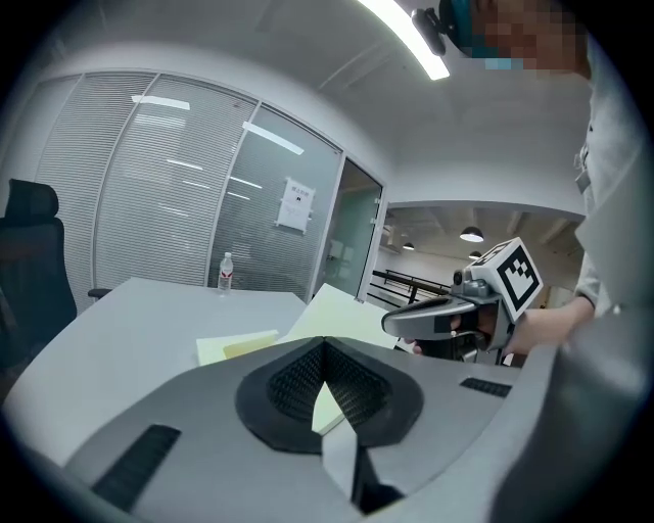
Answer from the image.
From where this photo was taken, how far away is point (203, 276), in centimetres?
~108 cm.
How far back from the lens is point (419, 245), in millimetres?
~4200 mm.
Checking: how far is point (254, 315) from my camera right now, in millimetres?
~626 mm.
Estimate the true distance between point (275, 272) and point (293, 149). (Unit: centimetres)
~125 cm.
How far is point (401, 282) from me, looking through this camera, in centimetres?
~209 cm.
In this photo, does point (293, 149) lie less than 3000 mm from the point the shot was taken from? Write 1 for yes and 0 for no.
1
